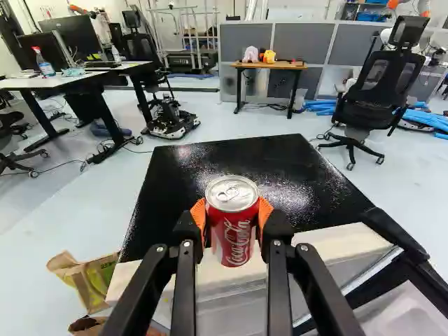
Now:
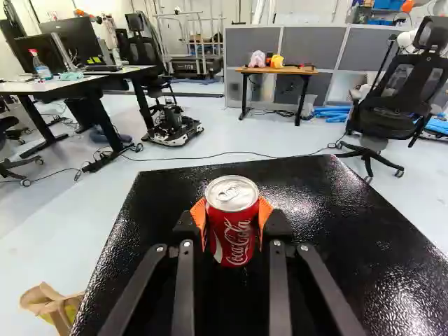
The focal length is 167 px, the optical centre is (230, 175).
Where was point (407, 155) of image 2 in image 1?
[388, 143]
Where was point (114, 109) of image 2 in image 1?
[113, 104]
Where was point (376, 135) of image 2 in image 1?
[359, 126]
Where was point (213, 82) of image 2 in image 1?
[209, 77]
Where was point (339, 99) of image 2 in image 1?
[328, 92]
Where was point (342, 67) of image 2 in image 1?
[332, 62]
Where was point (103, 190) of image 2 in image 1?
[108, 180]
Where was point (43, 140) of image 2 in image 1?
[45, 134]
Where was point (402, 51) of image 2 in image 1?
[385, 47]
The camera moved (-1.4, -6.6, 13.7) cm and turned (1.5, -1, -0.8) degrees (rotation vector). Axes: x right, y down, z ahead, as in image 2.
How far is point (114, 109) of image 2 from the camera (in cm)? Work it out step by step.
Same point in image 1: (113, 104)
Lens distortion: small
Corrected for the turn = (113, 104) rotated by (-1.5, 1, 0.8) degrees = (119, 108)
Parallax in x = 119 − 114 = 5 px, too small to triangulate
Estimated depth ≈ 316.0 cm
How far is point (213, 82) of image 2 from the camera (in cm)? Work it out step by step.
Same point in image 1: (209, 77)
Lens distortion: small
Corrected for the turn = (209, 77) rotated by (-1.5, 1, 0.8) degrees = (214, 83)
Parallax in x = 214 − 213 = 1 px, too small to triangulate
Estimated depth ≈ 470.9 cm
